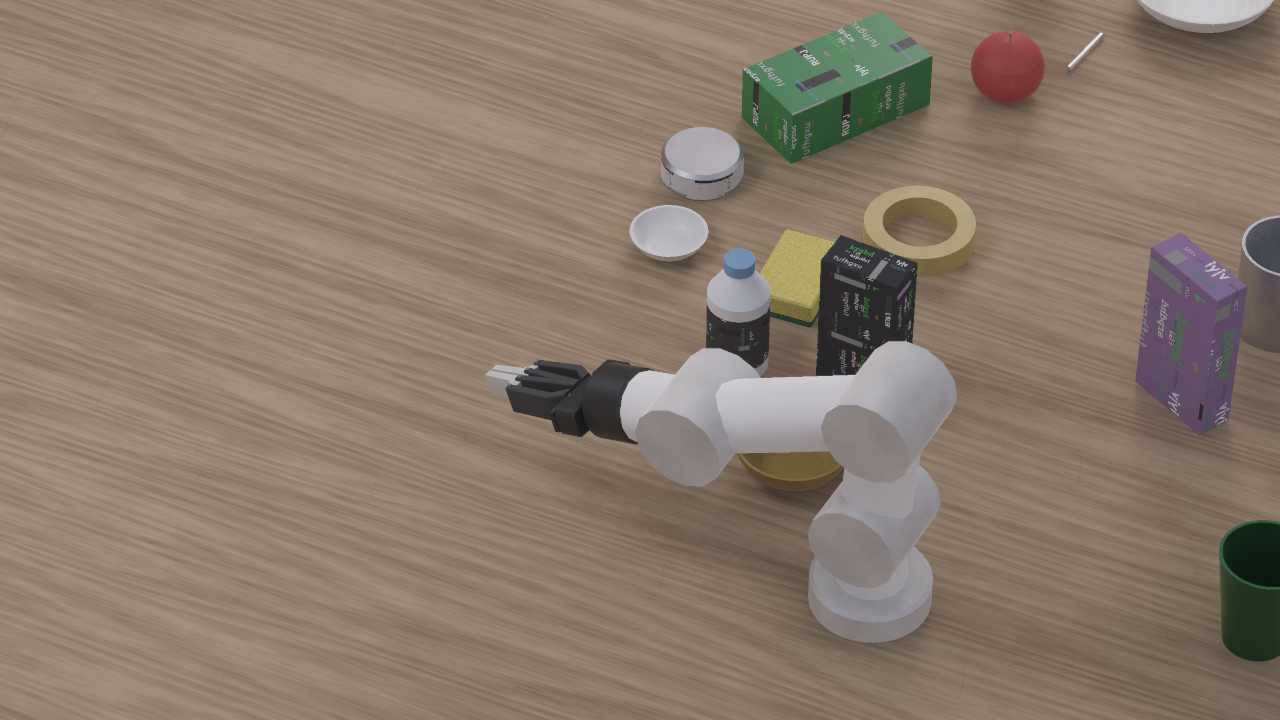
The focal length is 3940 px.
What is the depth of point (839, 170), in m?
4.08
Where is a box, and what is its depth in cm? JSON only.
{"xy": [862, 304], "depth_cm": 371.9}
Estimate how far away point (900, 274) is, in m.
3.69
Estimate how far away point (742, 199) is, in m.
4.04
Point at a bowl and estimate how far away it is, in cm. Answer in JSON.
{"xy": [668, 232], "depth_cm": 400.0}
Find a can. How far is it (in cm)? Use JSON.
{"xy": [702, 164], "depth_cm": 403.1}
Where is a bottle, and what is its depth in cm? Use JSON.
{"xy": [739, 310], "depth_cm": 377.8}
